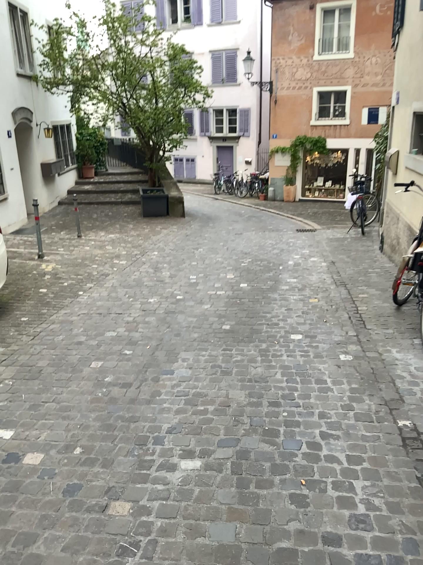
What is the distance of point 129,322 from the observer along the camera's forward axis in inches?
169

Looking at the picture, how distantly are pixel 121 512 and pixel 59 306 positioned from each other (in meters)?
3.07

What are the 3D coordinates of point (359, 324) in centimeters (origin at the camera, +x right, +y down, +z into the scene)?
(129, 42, 405)

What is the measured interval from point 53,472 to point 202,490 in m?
0.75

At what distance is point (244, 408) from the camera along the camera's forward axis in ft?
9.16

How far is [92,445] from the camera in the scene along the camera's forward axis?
2477 mm

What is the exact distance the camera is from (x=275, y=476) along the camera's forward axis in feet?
7.16

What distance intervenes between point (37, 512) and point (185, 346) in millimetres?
1825

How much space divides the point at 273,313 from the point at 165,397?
1.80 metres

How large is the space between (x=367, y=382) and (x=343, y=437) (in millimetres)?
682

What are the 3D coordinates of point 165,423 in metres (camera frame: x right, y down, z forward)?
(-0.26, 0.84, 2.66)

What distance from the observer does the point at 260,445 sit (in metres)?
2.42

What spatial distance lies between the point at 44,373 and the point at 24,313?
141 centimetres

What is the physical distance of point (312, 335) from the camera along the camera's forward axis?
3.85 meters

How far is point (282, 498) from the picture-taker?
6.70ft

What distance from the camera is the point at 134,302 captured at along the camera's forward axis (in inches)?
193

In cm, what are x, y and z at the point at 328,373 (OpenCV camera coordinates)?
(80, 66, 318)

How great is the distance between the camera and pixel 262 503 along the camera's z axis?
6.62ft

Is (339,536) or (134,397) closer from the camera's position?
(339,536)
